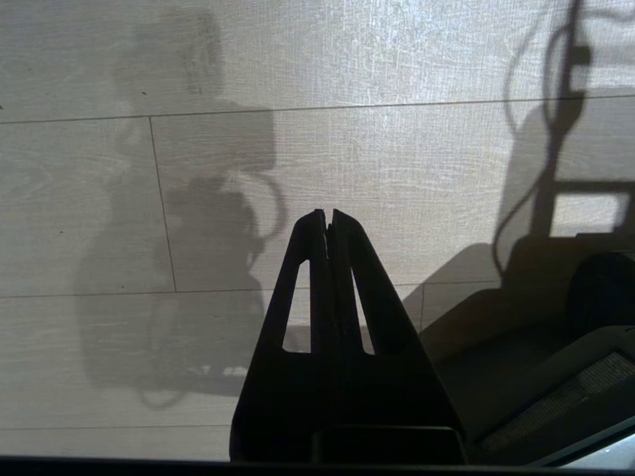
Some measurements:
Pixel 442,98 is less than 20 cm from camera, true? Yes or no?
no
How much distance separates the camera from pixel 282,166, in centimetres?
44.2
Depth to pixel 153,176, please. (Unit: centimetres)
44.0
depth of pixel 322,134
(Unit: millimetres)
434
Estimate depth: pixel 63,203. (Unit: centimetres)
44.5
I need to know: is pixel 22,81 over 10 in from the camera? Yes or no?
yes
